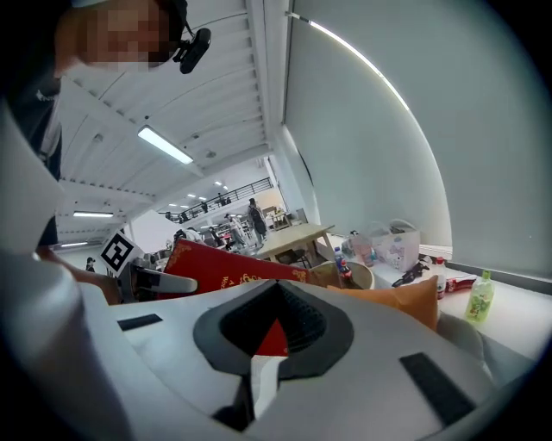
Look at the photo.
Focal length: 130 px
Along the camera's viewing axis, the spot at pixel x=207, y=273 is 20.0cm out.
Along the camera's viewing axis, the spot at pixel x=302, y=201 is 223.7cm out.
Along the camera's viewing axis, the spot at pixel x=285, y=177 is 279.7cm out.
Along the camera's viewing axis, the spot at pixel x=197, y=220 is 522.3cm out.
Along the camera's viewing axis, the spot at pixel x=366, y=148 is 75.2cm out.
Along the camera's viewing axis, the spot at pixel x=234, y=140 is 256.1cm out.
